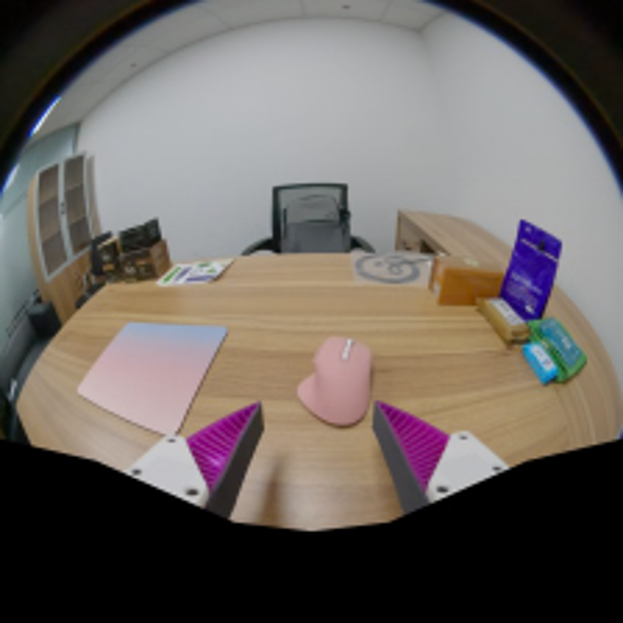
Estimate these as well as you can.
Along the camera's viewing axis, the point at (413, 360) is 0.304 m out.
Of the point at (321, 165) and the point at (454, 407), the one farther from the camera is the point at (321, 165).
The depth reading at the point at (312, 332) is 0.369 m.
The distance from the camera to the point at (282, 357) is 0.325 m.
